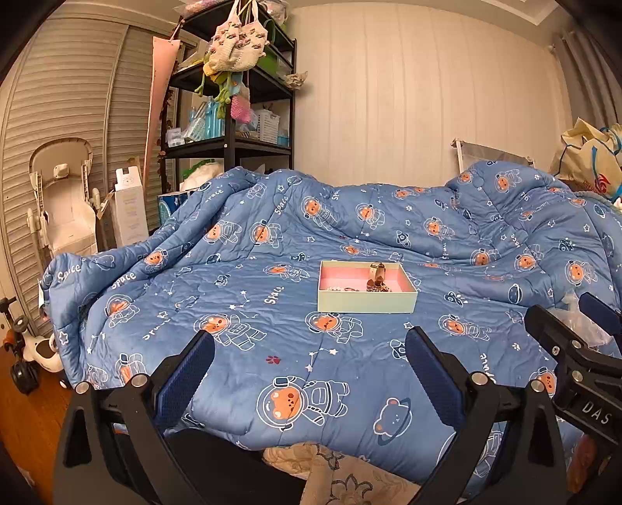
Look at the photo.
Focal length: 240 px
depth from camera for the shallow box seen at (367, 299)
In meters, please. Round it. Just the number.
0.44
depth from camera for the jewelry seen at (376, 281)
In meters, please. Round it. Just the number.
0.56
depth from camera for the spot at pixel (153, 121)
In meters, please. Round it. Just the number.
0.76
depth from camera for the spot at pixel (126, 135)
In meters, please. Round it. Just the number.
1.21
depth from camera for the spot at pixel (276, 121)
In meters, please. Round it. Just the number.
1.35
